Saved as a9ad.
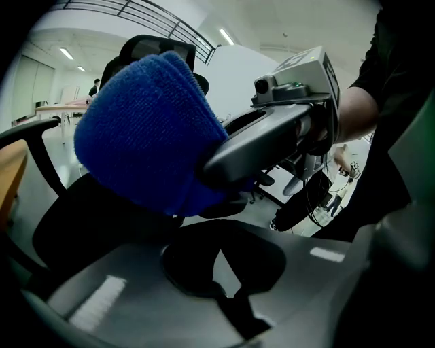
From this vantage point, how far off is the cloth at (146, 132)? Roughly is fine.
0.06 meters
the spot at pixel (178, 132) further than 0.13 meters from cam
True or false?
false
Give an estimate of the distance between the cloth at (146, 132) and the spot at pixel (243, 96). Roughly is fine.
2.67 meters
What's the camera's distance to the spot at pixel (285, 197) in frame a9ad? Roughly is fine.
1.86 meters
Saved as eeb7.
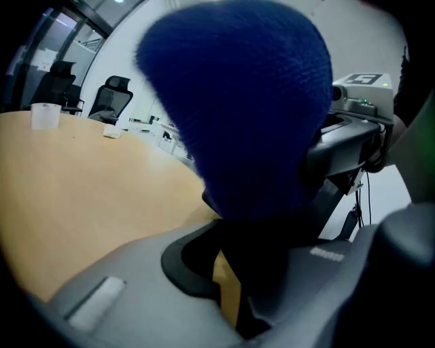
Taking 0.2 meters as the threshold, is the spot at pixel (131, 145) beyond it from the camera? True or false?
true
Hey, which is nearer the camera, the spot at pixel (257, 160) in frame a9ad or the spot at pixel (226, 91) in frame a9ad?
the spot at pixel (257, 160) in frame a9ad
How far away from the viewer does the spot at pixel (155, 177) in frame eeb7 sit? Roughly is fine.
0.22 meters
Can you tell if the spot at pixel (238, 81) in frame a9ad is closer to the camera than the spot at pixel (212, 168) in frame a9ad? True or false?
false
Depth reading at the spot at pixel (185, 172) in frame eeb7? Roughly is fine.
0.33 meters
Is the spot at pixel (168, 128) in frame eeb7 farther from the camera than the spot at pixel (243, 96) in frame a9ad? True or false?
false
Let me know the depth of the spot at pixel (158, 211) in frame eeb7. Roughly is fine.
0.14 meters
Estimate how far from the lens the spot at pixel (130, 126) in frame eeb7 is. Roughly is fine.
3.45 meters
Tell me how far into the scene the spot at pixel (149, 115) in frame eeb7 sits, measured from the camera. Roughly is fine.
4.26 meters
